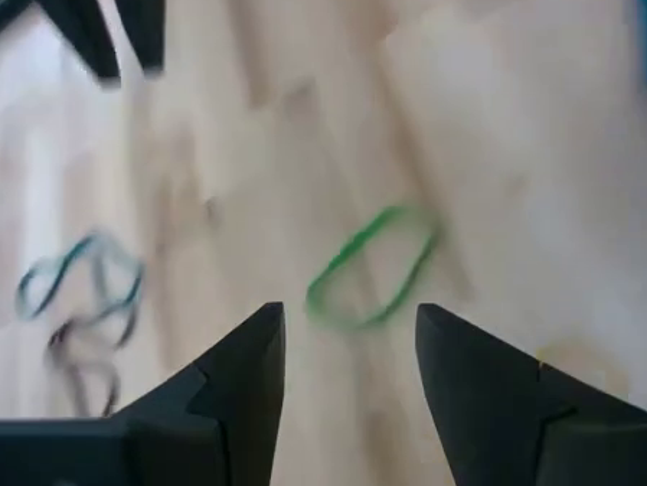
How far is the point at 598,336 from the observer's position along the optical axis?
179 millimetres

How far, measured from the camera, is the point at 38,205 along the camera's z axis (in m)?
0.365

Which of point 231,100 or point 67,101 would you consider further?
point 67,101

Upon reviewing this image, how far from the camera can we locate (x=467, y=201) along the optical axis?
21.5 cm

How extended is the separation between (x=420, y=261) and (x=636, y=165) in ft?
0.310

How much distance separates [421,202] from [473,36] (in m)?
0.091

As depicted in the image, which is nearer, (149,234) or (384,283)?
(384,283)

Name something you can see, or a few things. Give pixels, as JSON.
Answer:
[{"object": "green band", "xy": [371, 267]}]

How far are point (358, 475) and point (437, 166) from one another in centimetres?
14.5

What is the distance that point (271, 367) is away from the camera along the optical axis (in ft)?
0.275

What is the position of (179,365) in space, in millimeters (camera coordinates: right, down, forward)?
(-81, 69, 260)

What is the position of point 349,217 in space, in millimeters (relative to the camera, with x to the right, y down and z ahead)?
(13, -13, 240)

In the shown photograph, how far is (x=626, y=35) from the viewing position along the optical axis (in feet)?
0.672

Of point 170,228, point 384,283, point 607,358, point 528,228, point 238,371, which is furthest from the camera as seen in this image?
point 170,228

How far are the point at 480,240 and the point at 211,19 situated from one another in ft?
0.831

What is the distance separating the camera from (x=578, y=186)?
0.197 metres

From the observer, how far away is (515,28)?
0.750 ft

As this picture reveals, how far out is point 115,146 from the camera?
342 mm
